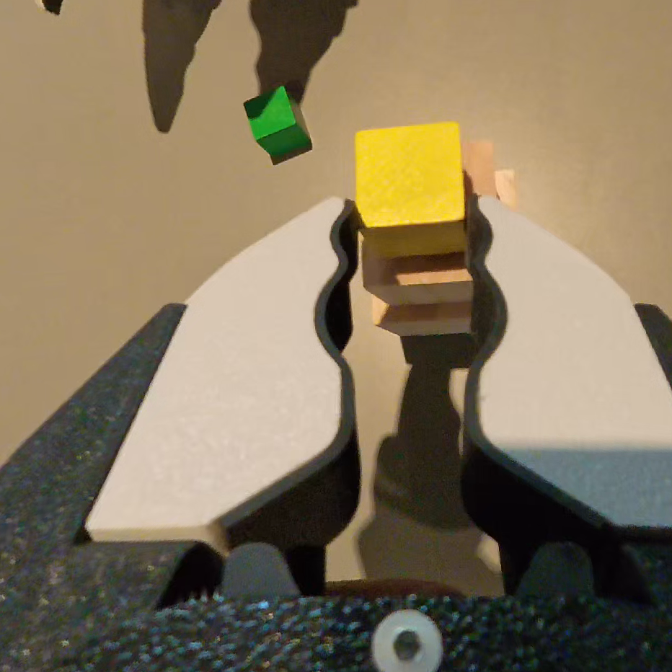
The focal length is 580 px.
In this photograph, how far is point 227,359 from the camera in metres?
0.088

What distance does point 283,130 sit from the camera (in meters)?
0.245

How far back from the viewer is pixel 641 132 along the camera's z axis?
0.219 m

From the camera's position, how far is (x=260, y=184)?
0.268 meters

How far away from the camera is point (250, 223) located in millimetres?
267

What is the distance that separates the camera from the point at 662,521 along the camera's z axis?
0.064 m

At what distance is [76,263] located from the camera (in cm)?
29.0

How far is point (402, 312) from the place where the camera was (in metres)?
0.193

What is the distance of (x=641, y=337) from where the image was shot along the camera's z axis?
0.085 m
